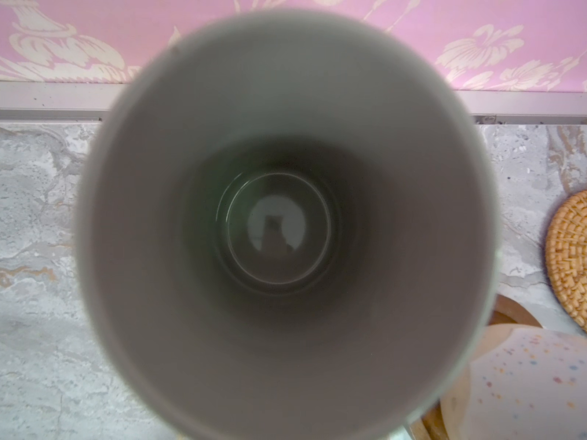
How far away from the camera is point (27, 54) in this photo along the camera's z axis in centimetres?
15.7

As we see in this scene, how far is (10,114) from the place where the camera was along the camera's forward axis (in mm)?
172

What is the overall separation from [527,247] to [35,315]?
1.100 ft

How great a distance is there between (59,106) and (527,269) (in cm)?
36.5

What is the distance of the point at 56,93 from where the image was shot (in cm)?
18.0

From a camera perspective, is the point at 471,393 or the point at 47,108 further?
the point at 47,108

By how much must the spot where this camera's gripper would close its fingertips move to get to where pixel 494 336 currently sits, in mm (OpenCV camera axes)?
(114, 10, 45)

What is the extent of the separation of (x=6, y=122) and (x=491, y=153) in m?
0.348

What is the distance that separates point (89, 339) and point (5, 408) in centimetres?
5.6

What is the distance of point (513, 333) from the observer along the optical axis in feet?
0.444

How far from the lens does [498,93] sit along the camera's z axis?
21.7cm

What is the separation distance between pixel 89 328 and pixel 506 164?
310 millimetres

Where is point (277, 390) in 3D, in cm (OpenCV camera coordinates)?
(-0.4, 3.7, 5.8)

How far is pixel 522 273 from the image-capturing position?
0.184 metres

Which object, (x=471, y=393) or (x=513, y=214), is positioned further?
(x=513, y=214)

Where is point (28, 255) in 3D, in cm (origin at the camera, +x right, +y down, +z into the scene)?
(-16.9, 2.1, 15.2)

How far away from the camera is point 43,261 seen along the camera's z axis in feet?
0.499

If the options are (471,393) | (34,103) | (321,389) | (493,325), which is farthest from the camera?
(34,103)

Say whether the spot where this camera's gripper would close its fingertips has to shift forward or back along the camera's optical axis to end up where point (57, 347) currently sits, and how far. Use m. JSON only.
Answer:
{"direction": "forward", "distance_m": 0.053}

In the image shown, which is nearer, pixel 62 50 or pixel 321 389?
pixel 321 389

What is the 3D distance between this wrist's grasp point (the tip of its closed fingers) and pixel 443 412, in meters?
0.116

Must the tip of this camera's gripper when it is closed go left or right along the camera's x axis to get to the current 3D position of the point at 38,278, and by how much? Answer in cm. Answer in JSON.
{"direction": "left", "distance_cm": 15.7}

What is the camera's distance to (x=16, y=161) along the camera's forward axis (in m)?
0.157

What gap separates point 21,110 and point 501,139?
0.362 m

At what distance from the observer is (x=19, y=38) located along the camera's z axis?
14.6 centimetres

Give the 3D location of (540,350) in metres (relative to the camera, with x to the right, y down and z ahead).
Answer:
(0.112, 0.055, 0.117)

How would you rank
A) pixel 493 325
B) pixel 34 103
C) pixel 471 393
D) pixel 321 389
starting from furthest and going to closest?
pixel 34 103 > pixel 493 325 > pixel 471 393 > pixel 321 389
